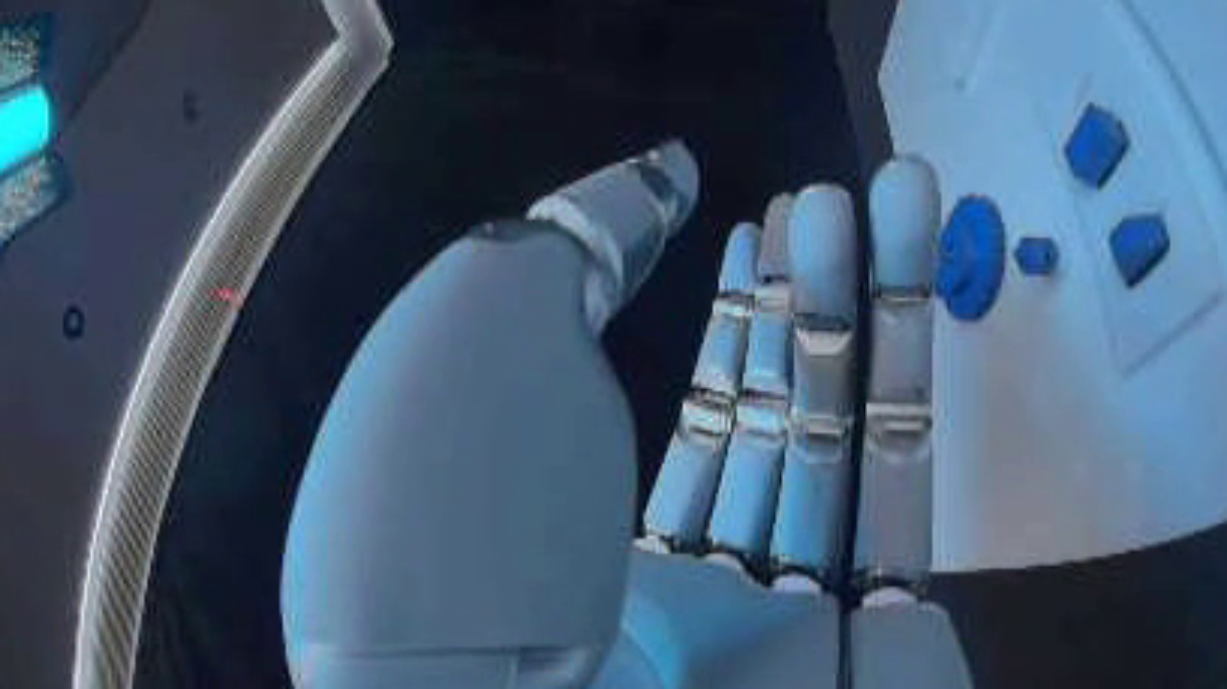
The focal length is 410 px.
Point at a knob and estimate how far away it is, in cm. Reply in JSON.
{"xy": [969, 257], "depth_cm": 17.6}
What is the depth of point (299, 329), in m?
1.026
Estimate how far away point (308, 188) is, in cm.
129.4
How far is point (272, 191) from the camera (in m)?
1.175
